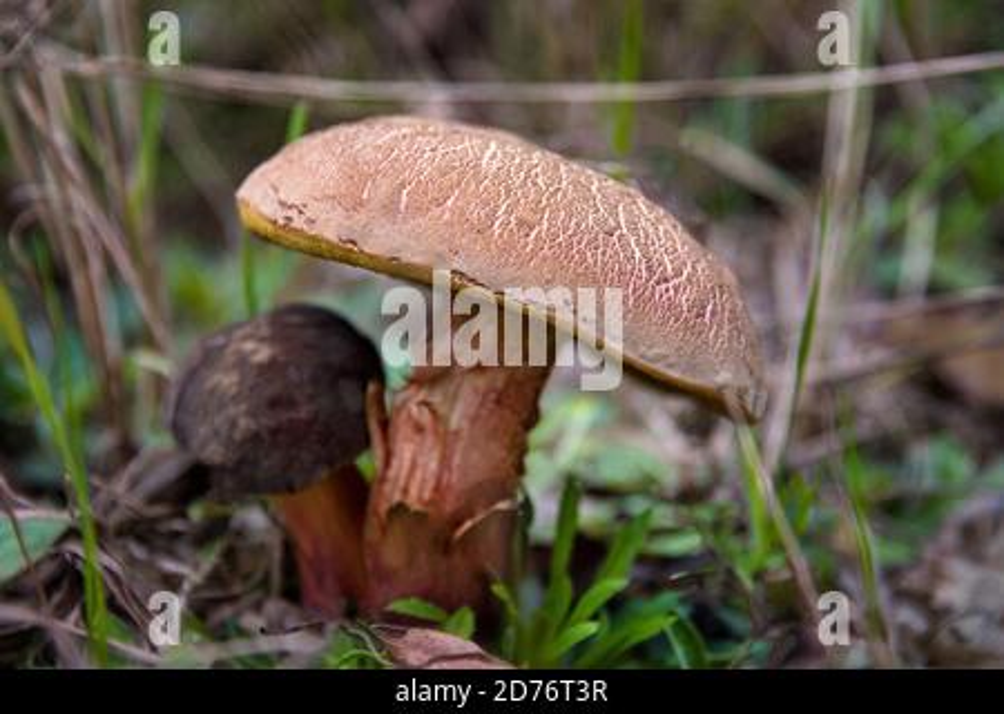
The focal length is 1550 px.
How wide do my fingers need to spread to hold the brown stalk at [449, 483]?

21 millimetres

Would a 10 millimetres slot accommodate the small dark brown mushroom at [288, 433] widthwise? Reply YES or NO.

NO

Tell me how long the small dark brown mushroom at [288, 433] is, end to end.

43 millimetres

